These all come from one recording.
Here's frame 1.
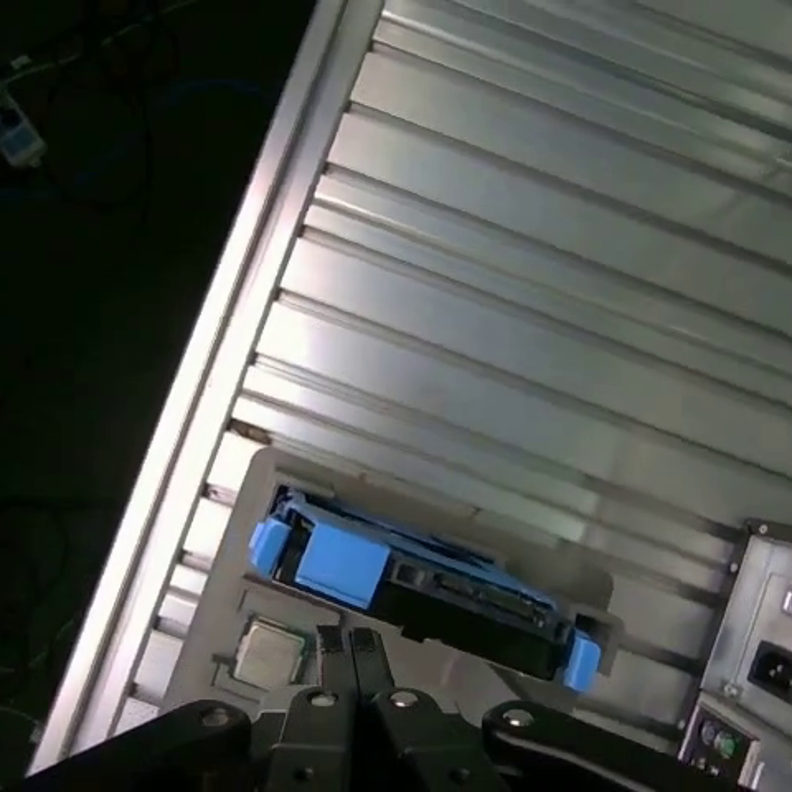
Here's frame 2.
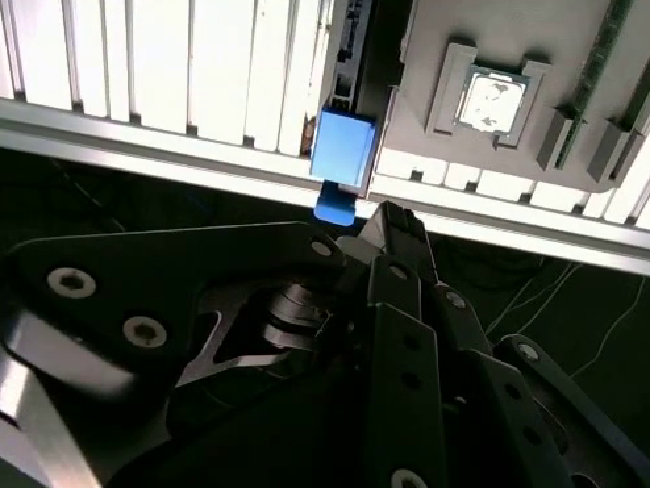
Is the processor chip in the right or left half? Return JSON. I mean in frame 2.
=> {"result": "right"}
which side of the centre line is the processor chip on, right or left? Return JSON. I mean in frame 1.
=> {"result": "left"}
